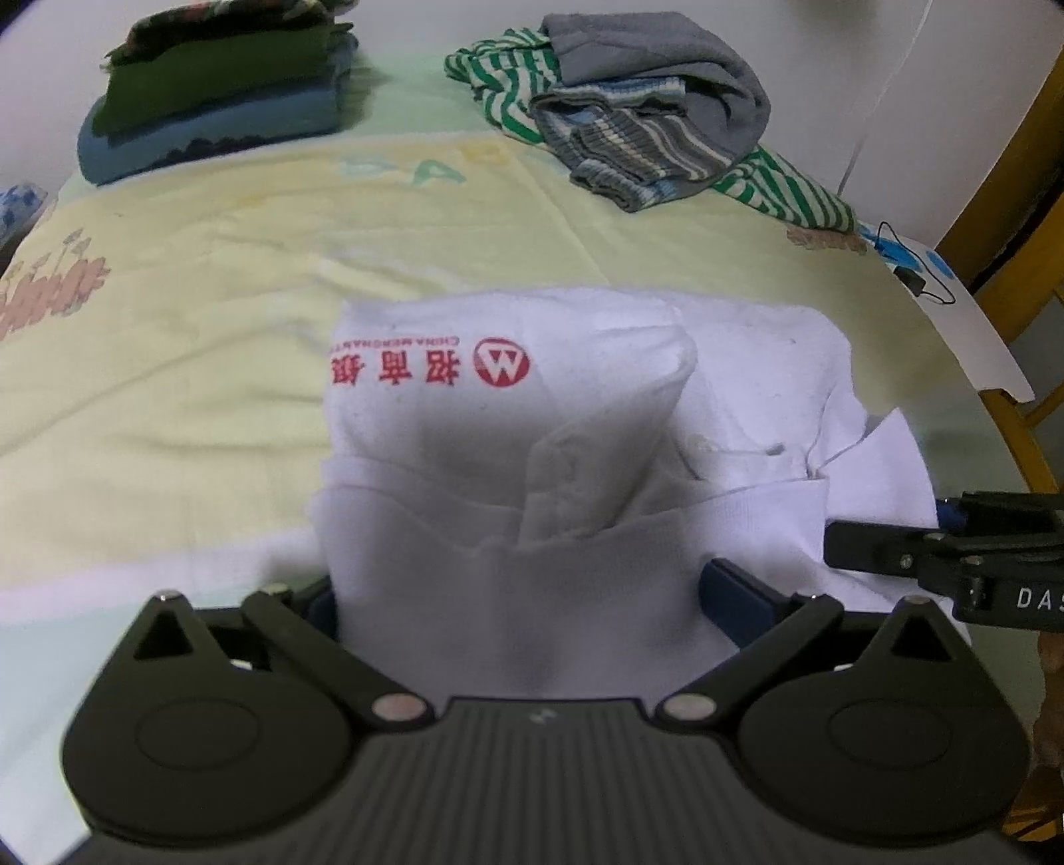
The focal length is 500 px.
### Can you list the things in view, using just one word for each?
Gripper, shirt, logo, clothes, bedsheet, wall, cable

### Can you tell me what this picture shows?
A black gripper is holding a folded white garment with a red logo over a bed, with piles of other clothes at the far side.

### Before the grasp: does the red logo at column 503, row 363 fit within a 40 millimetres grip aperture? (Y/N)
Y

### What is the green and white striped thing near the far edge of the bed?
It is a piece of striped fabric, probably a garment, lying under other clothes.

### Estimate how far the red logo at column 503, row 363 lies from the pale yellow bedsheet at column 200, row 320 in the physical scene. (in mm) Leave out the unit.
152

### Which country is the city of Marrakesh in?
Marrakesh is in Morocco.

